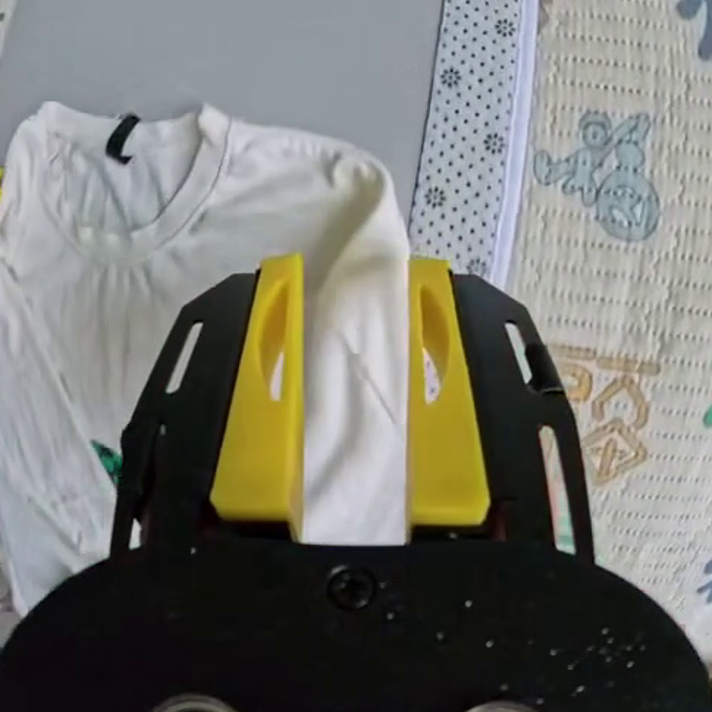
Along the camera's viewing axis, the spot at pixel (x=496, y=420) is 3.0 in out.
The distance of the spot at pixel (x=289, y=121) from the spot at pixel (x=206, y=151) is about 2.0 in.
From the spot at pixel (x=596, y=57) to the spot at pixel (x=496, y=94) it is 2.4 in.
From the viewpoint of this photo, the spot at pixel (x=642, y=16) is 5.4 in away.
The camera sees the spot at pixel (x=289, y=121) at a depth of 7.8 in.
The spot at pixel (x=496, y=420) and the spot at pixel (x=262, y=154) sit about 7.3 in from each other.
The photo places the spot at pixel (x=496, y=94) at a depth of 6.7 in.
